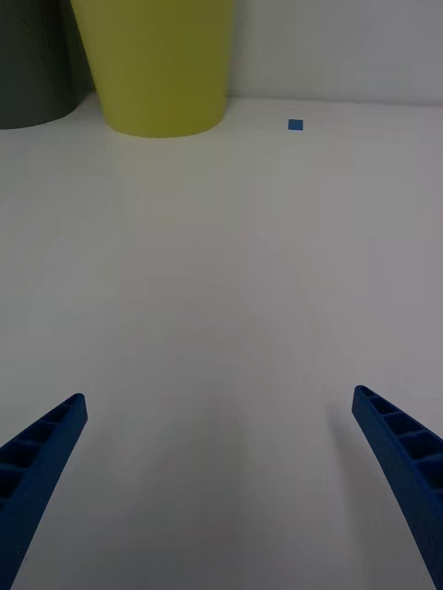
> Range to point (135, 467) (centimetres)?
16.1 cm
> how far away is point (428, 334) from the camera in this shot
[centimetres]
21.8 cm
> What distance separates point (120, 528) from the camera (centimetres)?
14.4 cm
